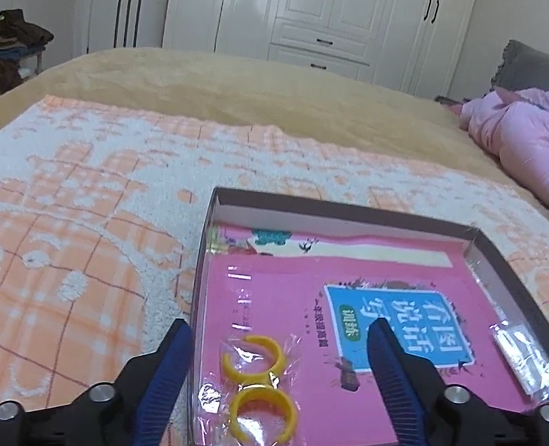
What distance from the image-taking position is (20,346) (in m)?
0.162

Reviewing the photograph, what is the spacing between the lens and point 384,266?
0.313 m

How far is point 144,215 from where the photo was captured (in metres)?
0.301

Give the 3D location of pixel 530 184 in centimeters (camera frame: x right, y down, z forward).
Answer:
(66.0, -11.0, 71.2)

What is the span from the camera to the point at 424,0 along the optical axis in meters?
2.115

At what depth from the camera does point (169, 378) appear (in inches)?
3.49

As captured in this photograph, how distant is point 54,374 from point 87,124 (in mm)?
410

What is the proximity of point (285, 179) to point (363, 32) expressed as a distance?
2412 mm

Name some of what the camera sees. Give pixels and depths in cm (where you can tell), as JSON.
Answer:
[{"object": "blanket", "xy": [27, 233], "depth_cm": 24.3}, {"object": "box", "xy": [502, 329], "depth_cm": 25.9}, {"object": "yellow rings", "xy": [259, 390]}]

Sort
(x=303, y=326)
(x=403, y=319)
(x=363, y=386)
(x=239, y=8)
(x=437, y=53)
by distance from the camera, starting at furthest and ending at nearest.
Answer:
(x=437, y=53), (x=239, y=8), (x=403, y=319), (x=303, y=326), (x=363, y=386)

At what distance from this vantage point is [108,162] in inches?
14.61

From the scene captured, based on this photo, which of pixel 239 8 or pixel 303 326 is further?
pixel 239 8

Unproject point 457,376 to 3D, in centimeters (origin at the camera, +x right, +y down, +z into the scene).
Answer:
(13.8, 11.4, 21.5)

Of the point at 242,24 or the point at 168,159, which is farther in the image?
the point at 242,24

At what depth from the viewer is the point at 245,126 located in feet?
1.840

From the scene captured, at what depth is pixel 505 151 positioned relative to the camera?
803 millimetres

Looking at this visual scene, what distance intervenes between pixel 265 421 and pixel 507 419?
0.130 meters

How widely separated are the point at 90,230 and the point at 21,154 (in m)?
0.202
